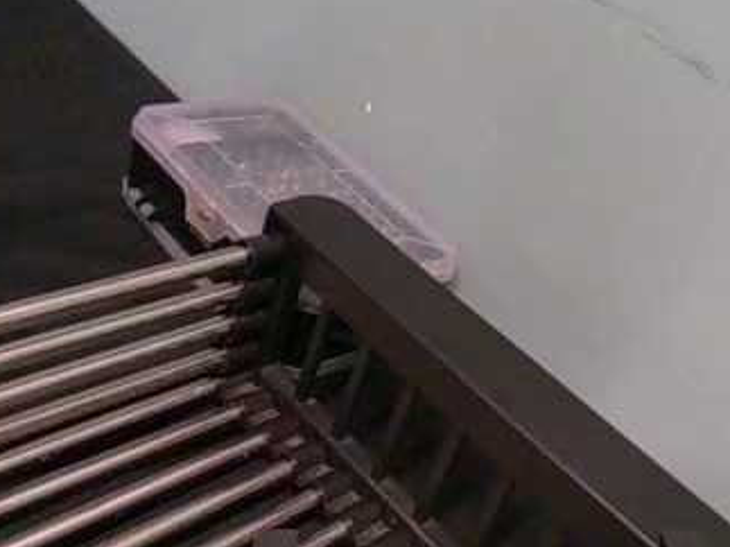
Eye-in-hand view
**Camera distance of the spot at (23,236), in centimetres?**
about 42.8 cm

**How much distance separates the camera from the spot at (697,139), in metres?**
about 0.319 m

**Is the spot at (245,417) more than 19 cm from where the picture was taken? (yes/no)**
yes

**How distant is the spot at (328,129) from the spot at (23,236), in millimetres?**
about 162 mm

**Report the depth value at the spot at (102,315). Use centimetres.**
about 31.0 cm

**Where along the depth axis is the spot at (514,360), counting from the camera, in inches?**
about 11.6 in

